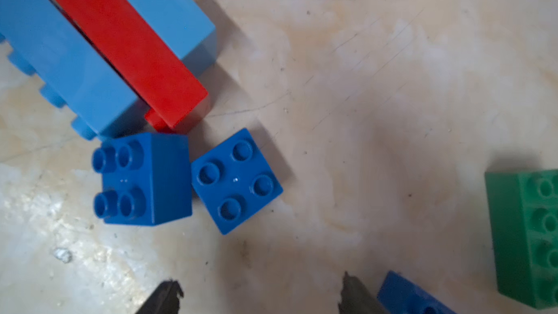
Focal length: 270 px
If you trim the photo inward from its left edge, which gets cut off first, the small dark-blue square studded brick seen at [236, 185] or the long light-blue studded plastic brick seen at [23, 18]? -> The long light-blue studded plastic brick
To shift a digital zoom from framing the long light-blue studded plastic brick seen at [23, 18] to framing the long red plastic brick seen at [123, 37], which horizontal direction must the view pan in the image, left or right? -> Right
To move the long red plastic brick seen at [123, 37] farther from the middle of the picture, which way would it have to go, left or right? -> Left
